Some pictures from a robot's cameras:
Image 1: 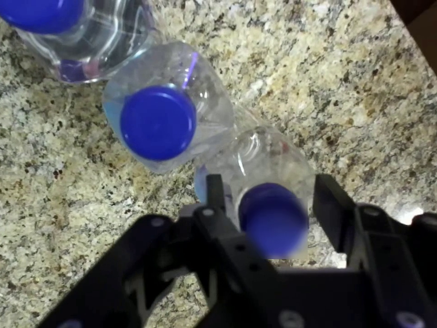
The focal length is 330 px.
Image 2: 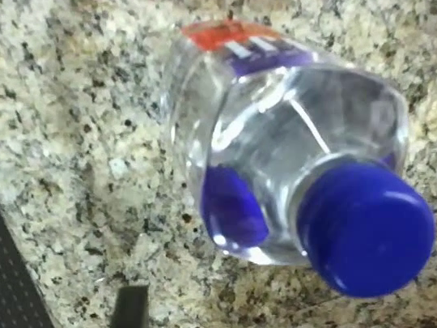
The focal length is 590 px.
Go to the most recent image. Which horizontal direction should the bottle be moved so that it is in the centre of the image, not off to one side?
left

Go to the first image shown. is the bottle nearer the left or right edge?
left

